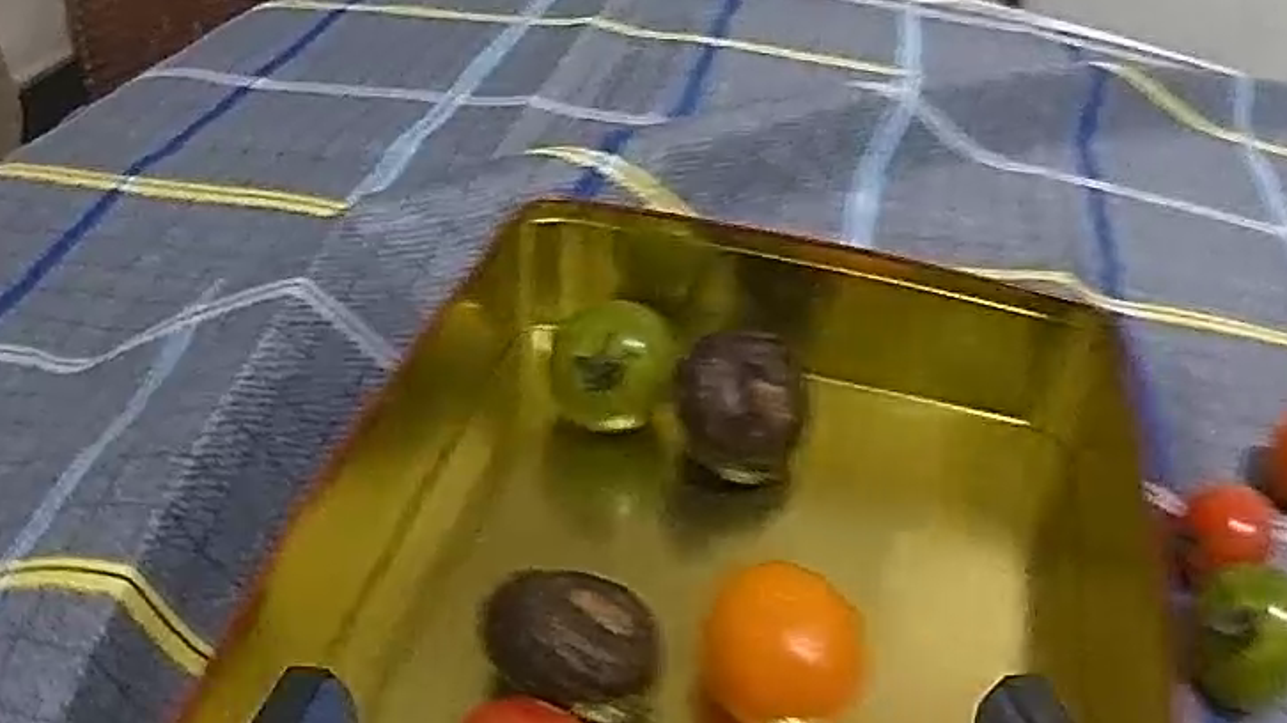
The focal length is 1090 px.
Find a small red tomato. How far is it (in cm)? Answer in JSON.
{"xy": [1225, 530], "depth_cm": 26.2}
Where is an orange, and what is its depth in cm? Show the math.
Pixel: (782, 649)
Opposite edges: (701, 652), (865, 652)
Span in the image = 865 − 701 = 164 px
Actual span ≈ 3.5 cm
Depth = focal length × actual span ÷ span in the image = 1090 × 3.5 ÷ 164 = 23.3 cm
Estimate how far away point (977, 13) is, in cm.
64.1
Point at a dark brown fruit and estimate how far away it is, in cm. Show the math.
Pixel: (573, 645)
Opposite edges: (480, 608), (658, 673)
Span in the image = √((658 − 480)² + (673 − 608)²) = 189 px
Actual span ≈ 3.9 cm
Depth = focal length × actual span ÷ span in the image = 1090 × 3.9 ÷ 189 = 22.5 cm
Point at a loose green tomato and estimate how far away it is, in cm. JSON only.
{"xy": [1255, 637], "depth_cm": 22.7}
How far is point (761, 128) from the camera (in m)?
0.413
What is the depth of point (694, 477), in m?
0.296
